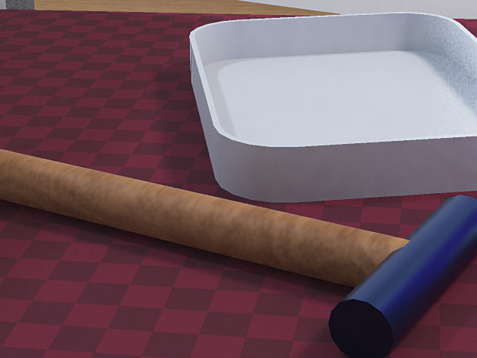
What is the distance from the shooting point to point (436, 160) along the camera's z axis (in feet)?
1.890

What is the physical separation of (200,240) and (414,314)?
0.376 ft

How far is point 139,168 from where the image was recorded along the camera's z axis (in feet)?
2.041

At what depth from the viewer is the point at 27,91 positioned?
75.0cm

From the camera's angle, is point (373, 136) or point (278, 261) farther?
point (373, 136)

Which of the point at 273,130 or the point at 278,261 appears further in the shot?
the point at 273,130

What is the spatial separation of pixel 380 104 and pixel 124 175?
0.178 meters

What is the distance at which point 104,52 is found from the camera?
32.66 inches

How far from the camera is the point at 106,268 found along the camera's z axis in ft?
1.686

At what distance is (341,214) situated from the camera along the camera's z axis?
1.843 feet

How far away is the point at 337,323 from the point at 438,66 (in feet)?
1.220

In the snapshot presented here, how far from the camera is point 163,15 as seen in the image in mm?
924

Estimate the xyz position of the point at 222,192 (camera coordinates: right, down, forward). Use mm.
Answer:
(-8, 7, 590)

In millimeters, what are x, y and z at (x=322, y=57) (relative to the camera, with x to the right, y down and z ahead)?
(58, -84, 796)

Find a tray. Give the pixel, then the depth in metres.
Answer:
(337, 102), 0.707 metres

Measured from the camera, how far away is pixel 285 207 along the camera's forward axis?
0.571 meters

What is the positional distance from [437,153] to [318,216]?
0.070m

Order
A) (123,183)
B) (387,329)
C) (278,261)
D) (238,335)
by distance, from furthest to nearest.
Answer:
(123,183)
(278,261)
(238,335)
(387,329)
